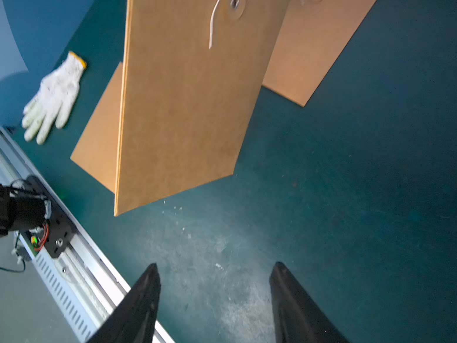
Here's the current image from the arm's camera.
the brown paper file bag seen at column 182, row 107 vertical offset from gripper line, tool frame - Up by 2.1 inches.
the brown paper file bag along-axis offset from the gripper tips - 4.3 inches.
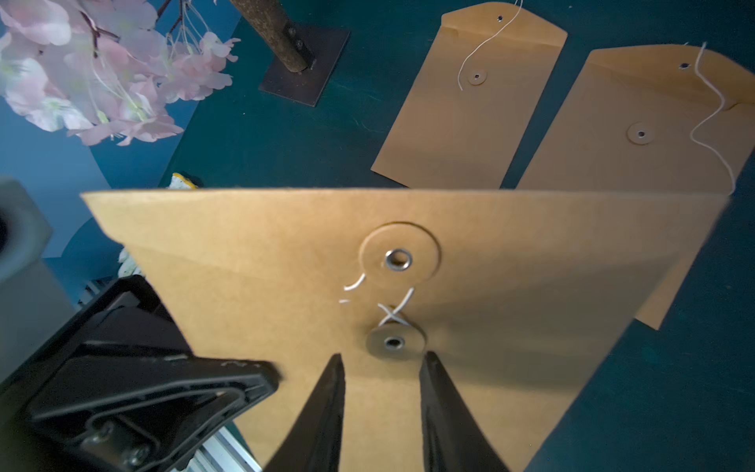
the brown file bag seen at column 461, row 122 vertical offset from gripper line, tool frame - Up by 1.4 inches.
the brown file bag seen at column 461, row 122 along-axis offset from the gripper tips - 12.7 inches.
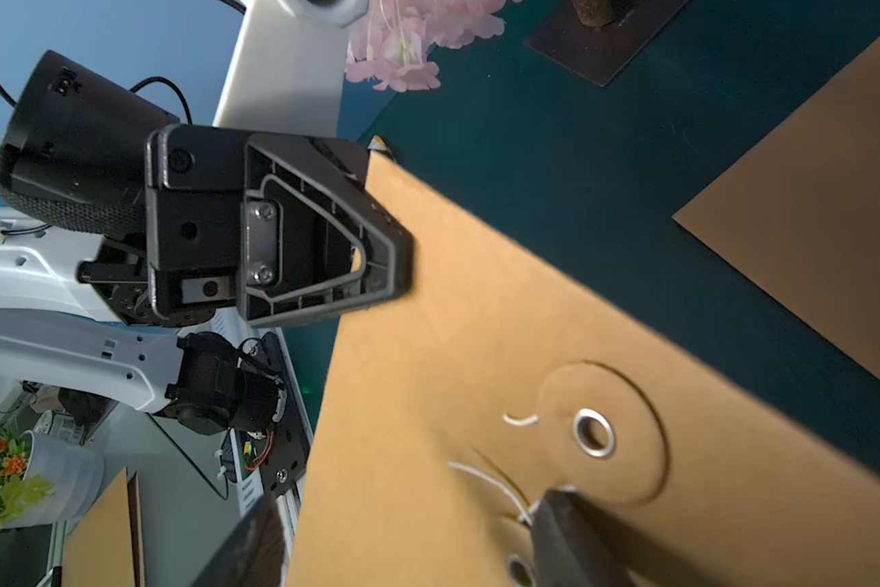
the round button seen at column 594, row 432 vertical offset from gripper line, tool frame - Up by 0.7 inches.
the round button seen at column 594, row 432 along-axis offset from the gripper tips - 0.2 inches.
